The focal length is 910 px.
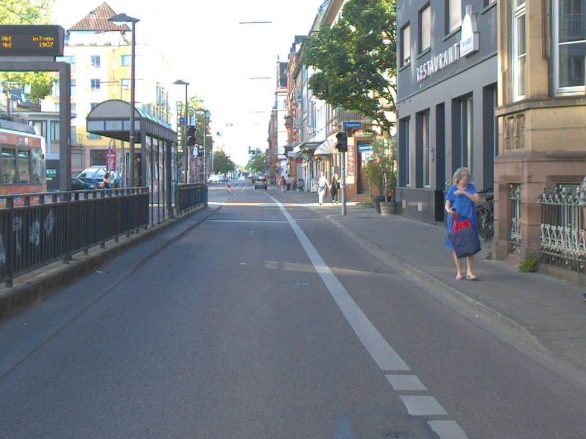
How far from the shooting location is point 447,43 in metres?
25.0

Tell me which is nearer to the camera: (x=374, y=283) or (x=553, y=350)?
(x=553, y=350)

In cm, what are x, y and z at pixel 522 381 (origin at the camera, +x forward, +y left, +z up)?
(734, -181, -122)

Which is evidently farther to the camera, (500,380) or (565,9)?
(565,9)

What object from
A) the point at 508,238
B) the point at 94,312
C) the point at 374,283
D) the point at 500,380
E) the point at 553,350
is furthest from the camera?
the point at 508,238

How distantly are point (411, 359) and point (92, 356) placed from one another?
2811 millimetres

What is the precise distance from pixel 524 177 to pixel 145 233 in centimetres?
859

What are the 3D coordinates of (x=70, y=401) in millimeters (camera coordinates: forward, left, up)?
(6465, 1579, -1223)

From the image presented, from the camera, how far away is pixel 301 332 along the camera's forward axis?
939 cm

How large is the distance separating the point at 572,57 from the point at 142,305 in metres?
10.6

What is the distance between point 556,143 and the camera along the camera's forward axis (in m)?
14.4

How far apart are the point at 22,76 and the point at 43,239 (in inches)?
126

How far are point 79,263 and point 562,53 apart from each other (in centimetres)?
964

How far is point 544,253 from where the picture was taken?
1444cm

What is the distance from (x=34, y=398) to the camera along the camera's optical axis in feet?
21.3

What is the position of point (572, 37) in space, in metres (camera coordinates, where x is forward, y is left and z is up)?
(17.72, -5.44, 3.38)

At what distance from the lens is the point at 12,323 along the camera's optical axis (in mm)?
8942

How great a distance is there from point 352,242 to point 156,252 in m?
5.70

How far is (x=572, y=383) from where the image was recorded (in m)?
7.28

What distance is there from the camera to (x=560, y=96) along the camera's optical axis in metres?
14.2

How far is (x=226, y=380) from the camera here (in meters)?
7.25

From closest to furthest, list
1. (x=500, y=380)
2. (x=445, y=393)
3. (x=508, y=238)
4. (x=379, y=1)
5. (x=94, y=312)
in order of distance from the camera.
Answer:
(x=445, y=393)
(x=500, y=380)
(x=94, y=312)
(x=508, y=238)
(x=379, y=1)

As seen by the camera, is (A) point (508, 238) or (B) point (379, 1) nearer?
(A) point (508, 238)
